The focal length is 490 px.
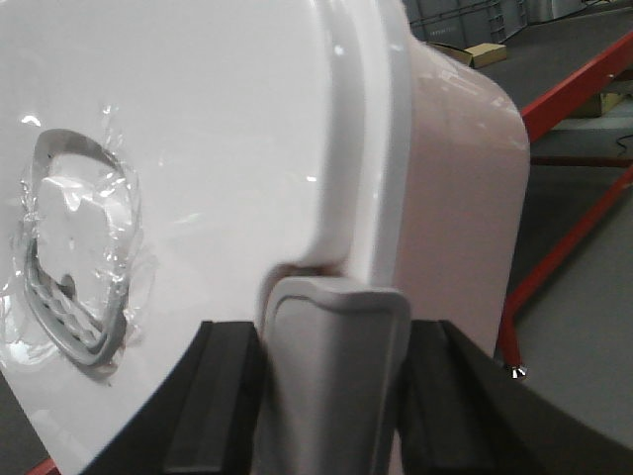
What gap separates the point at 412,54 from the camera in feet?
0.416

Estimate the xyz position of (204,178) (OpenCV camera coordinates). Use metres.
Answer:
(-0.035, -0.014, 0.151)

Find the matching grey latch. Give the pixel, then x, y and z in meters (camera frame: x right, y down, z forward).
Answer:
[335,317], at (0.004, 0.019, 0.097)

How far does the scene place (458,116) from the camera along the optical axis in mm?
155

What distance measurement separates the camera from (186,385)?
0.284ft

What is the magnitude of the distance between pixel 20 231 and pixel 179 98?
19.1 centimetres

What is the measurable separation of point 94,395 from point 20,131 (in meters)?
0.142

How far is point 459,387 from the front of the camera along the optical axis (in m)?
0.088

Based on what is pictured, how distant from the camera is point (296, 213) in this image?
0.405 ft

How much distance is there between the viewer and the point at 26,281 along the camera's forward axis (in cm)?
28.9

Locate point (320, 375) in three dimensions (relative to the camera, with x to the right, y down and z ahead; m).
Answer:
(0.001, 0.031, 0.098)

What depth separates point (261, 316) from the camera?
13.5 cm

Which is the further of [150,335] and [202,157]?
[150,335]

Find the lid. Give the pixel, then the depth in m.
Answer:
(199, 130), 0.150 m

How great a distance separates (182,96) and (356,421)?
0.108 metres

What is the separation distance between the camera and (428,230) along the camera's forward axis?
0.487ft

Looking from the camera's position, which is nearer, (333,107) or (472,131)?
(333,107)

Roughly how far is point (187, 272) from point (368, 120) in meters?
0.085

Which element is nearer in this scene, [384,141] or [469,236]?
[384,141]
